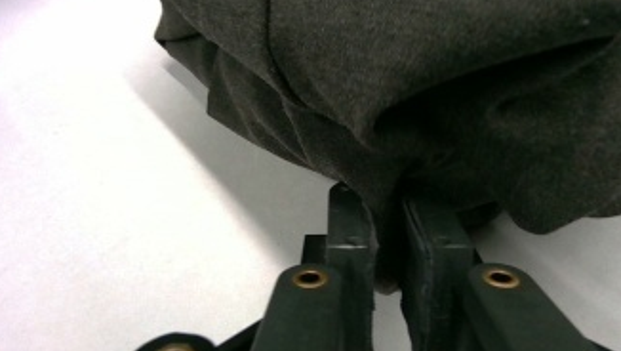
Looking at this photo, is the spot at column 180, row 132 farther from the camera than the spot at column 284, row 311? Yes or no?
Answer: Yes
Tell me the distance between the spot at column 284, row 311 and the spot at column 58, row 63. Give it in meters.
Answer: 0.209 metres
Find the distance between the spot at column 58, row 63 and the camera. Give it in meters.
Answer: 0.215 metres
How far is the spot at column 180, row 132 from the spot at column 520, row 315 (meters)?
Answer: 0.148 metres
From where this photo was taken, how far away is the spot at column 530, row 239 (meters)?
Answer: 0.110 metres
